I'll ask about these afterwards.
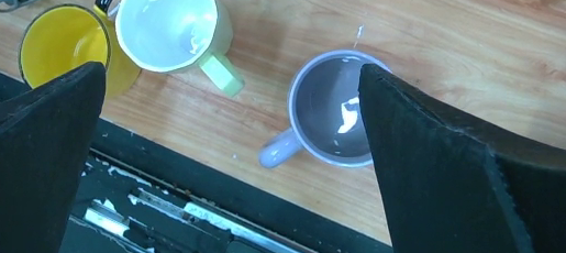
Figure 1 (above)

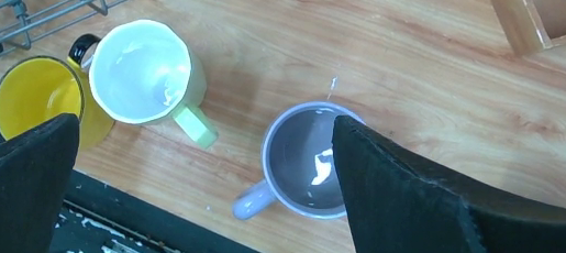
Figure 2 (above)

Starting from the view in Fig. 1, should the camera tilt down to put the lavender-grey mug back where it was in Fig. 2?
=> no
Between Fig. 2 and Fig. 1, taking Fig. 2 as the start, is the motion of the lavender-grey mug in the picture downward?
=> no
